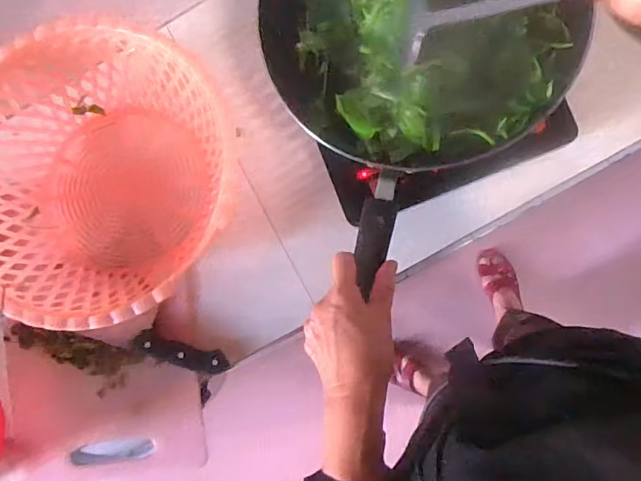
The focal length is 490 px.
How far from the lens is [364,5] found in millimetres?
507

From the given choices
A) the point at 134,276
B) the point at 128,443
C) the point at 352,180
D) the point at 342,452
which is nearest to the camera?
the point at 342,452

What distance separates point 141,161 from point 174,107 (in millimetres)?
86

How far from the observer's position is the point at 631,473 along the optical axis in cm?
22.3

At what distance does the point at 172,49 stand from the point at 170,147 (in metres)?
0.137

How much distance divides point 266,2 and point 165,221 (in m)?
0.296

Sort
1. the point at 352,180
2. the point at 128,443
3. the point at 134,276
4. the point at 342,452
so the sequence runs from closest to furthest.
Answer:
the point at 342,452 < the point at 352,180 < the point at 134,276 < the point at 128,443

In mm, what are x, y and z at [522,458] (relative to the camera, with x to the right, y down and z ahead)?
(119, 129, 278)

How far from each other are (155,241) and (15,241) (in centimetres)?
16.2

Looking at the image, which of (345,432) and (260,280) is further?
(260,280)

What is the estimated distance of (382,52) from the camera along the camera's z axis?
0.486 meters

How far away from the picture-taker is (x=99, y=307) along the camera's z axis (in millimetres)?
576

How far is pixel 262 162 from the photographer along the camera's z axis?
64.8 cm

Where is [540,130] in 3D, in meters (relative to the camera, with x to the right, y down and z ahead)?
(0.249, -0.125, 0.542)

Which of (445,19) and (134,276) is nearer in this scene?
(445,19)

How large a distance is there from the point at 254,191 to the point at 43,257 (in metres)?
0.274

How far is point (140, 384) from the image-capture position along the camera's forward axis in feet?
2.068

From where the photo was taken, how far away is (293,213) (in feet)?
2.118

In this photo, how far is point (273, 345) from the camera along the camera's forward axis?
674 mm

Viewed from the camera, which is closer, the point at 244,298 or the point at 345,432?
the point at 345,432

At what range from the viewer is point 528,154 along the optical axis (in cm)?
56.1

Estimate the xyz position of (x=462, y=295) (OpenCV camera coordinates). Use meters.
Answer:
(0.390, 0.152, 1.318)

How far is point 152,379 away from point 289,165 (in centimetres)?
32.1
